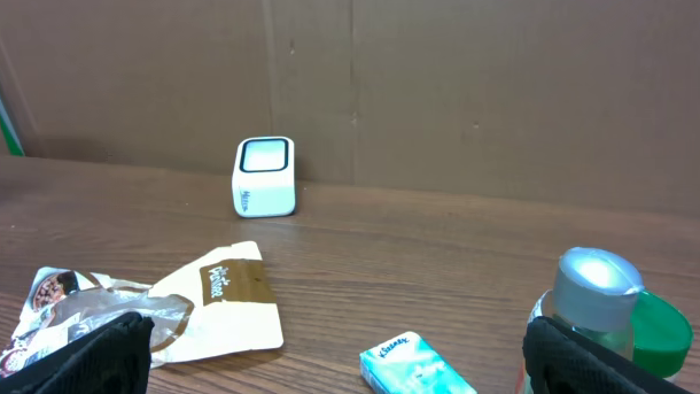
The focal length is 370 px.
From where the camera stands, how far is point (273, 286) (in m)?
0.404

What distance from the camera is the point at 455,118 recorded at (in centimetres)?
56.7

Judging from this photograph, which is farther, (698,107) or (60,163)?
(60,163)

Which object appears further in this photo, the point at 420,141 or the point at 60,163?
the point at 60,163

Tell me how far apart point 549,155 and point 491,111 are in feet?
0.352

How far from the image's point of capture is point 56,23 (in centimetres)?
69.9

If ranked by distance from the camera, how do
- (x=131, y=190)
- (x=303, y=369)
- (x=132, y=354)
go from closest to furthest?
(x=132, y=354)
(x=303, y=369)
(x=131, y=190)

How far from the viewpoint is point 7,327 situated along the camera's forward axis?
35.2 centimetres

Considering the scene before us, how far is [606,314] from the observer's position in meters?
0.154

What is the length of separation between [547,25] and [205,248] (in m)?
0.531

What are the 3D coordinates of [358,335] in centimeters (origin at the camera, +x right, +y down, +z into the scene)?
(0.8, 12.6, 33.8)

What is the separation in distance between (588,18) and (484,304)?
38.6 cm

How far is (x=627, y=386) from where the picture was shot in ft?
0.206

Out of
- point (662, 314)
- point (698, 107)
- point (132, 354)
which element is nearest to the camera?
point (132, 354)

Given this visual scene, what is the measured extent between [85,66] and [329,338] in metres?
0.744

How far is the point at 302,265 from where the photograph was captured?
1.440 ft

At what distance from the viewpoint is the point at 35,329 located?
1.030 ft

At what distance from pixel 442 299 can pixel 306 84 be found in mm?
403

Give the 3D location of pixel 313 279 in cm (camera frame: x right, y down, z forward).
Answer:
(-4.0, 9.2, 41.3)

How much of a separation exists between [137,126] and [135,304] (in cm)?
54.1

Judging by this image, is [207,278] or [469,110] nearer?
[207,278]

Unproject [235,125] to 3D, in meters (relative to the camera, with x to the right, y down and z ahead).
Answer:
(-0.210, -0.131, 0.681)

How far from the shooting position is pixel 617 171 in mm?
533
